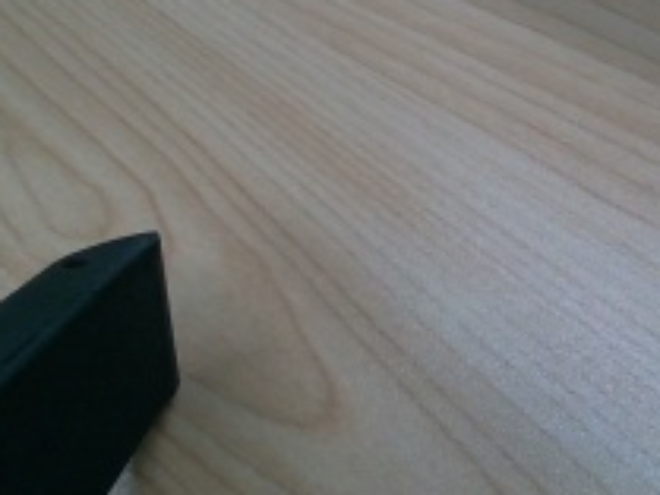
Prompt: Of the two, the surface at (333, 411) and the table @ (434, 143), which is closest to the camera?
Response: The surface at (333, 411)

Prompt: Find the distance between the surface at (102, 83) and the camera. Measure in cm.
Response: Approx. 18.4 centimeters

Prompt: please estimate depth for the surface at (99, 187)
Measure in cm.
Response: Approx. 16.4 centimeters

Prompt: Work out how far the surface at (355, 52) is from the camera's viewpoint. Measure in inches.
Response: Approx. 7.1 inches

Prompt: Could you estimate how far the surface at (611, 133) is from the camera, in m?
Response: Approx. 0.155 meters

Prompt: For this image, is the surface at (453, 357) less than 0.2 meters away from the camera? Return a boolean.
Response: True

